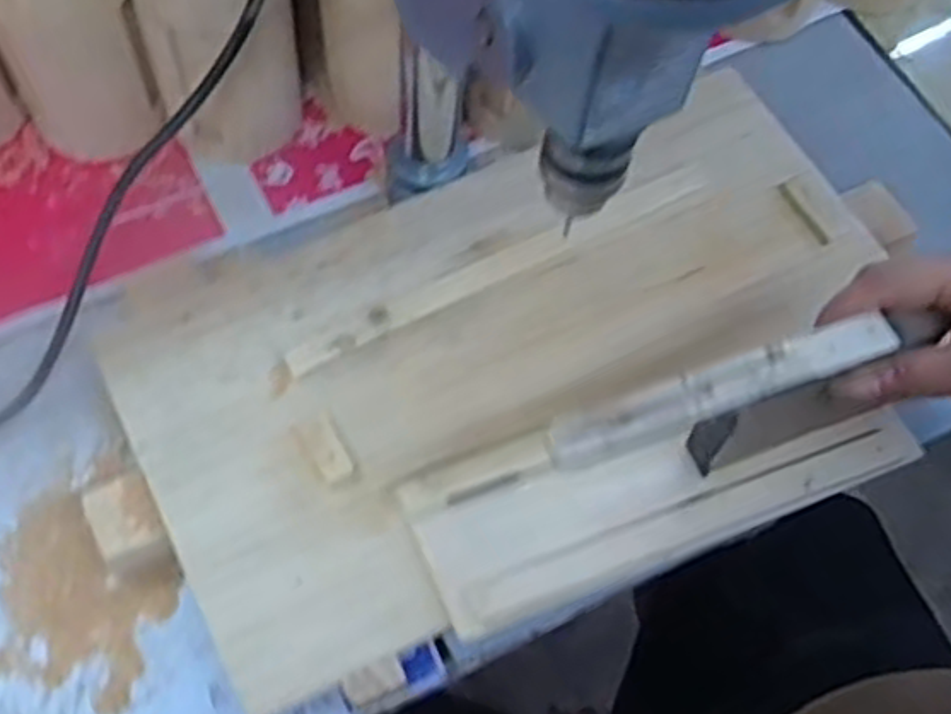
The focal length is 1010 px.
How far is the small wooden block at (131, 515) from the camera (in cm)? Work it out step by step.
Edge pixels: (108, 480), (144, 567)
Actual size ≈ 4.5 cm
Size in pixels = √((144 - 108)² + (567 - 480)²) = 94 px
Distance = focal length · actual size / size in pixels = 1010 · 4.5 / 94 = 48.4 cm
